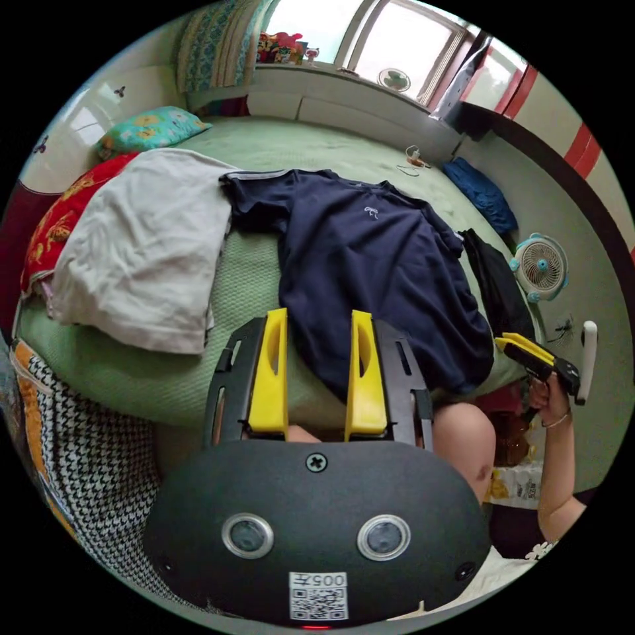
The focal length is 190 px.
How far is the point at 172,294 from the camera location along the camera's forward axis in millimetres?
203

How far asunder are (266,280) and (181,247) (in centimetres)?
14.4

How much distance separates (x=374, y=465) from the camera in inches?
1.78

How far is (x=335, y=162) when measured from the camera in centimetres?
53.5

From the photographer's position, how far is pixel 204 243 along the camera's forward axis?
234mm

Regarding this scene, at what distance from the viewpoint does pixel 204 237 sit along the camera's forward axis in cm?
23.6

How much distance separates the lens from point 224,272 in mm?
278

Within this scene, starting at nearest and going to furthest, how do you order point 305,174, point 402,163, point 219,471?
point 219,471 < point 305,174 < point 402,163

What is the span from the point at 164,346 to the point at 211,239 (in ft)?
0.56

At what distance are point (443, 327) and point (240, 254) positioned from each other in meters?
0.39

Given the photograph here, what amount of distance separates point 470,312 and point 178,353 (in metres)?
0.56

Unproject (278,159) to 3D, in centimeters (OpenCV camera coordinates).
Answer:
(-13.5, -52.0, 45.3)

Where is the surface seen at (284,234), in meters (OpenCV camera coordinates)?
(-0.066, -0.161, 0.317)

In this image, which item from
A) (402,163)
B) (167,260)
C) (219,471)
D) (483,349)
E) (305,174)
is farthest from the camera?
(402,163)

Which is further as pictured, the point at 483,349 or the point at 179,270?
the point at 483,349

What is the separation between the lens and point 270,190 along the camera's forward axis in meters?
0.34

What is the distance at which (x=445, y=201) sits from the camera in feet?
2.18

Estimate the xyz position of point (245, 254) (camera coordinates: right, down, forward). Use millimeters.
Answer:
(-130, -118, 296)

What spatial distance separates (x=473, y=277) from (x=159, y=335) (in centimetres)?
71.3

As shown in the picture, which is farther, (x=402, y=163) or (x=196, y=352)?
(x=402, y=163)

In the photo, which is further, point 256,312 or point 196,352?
point 256,312

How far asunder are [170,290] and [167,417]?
0.20 m

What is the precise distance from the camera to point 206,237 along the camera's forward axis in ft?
0.78
